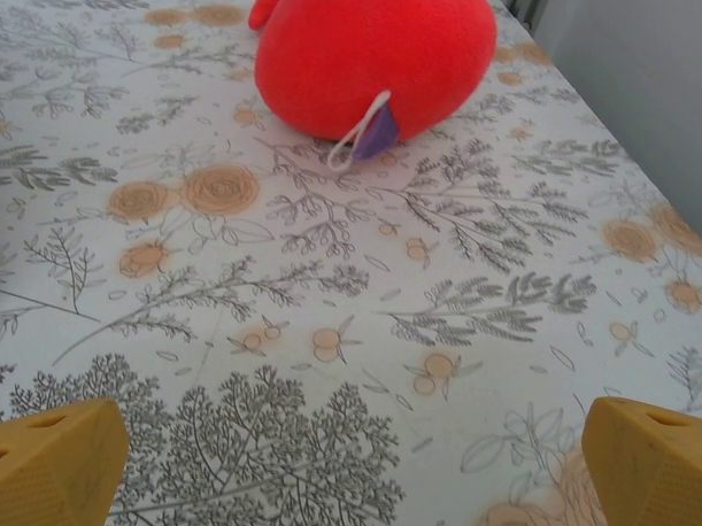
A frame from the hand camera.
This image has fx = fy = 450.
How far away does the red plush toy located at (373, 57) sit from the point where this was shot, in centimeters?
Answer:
20.3 cm
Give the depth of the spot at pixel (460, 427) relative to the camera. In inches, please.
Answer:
6.8 in
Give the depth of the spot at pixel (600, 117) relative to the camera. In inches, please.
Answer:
16.8 in
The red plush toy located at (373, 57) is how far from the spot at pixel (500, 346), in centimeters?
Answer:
14.0 cm
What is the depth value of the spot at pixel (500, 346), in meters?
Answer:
0.197 m
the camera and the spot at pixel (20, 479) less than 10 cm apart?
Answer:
Yes
